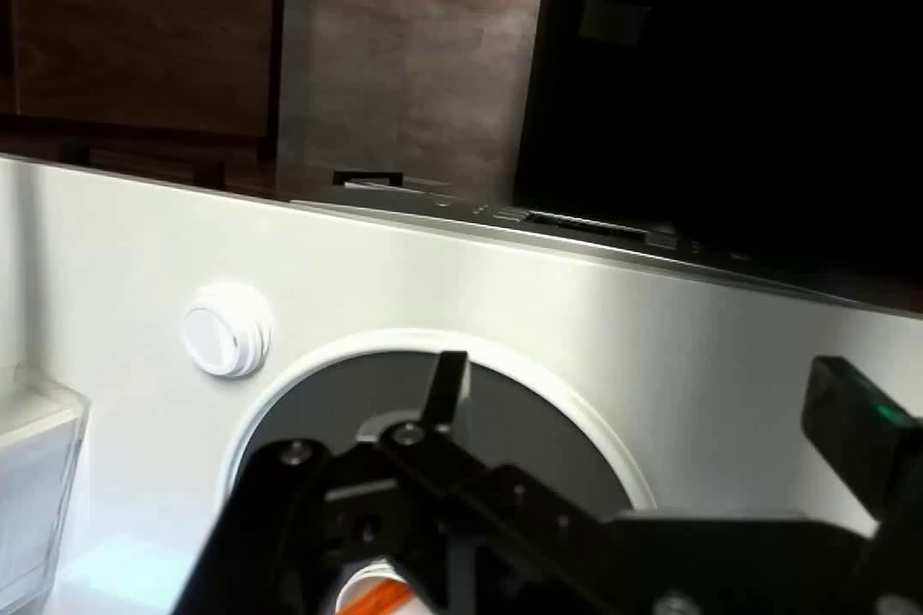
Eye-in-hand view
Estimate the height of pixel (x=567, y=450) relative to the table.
1.7 cm

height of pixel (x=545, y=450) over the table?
1.7 cm

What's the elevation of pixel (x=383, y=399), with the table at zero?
1.8 cm

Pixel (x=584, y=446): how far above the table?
1.8 cm

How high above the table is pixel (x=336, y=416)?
1.8 cm

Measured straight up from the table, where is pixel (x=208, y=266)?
0.0 cm

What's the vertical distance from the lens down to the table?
53.0 cm

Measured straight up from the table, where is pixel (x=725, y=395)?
0.0 cm

